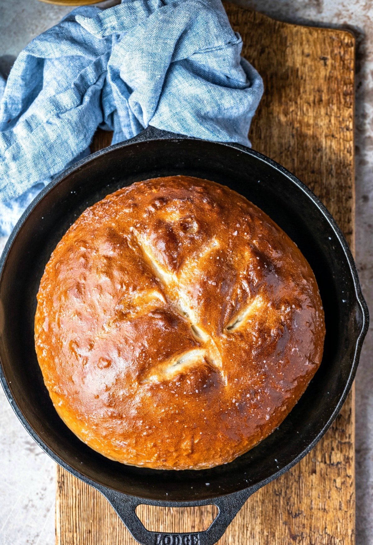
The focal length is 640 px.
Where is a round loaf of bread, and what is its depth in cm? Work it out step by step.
Pixel: (176, 324)
Edge pixels: (139, 463), (213, 182)
Apparent span = sqrt((213 - 139)^2 + (463 - 182)^2) = 291 px
Real span ≈ 22.1 cm
Depth = focal length * real span / apparent span = 640 * 22.1 / 291 = 48.6 cm
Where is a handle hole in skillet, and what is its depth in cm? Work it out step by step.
Pixel: (176, 518)
Edge pixels: (138, 517), (214, 518)
Apparent span = sqrt((214 - 138)^2 + (518 - 517)^2) = 76 px
Real span ≈ 7.0 cm
Depth = focal length * real span / apparent span = 640 * 7.0 / 76 = 58.9 cm
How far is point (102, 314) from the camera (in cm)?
47.9
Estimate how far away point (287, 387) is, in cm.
49.7
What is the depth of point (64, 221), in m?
0.575
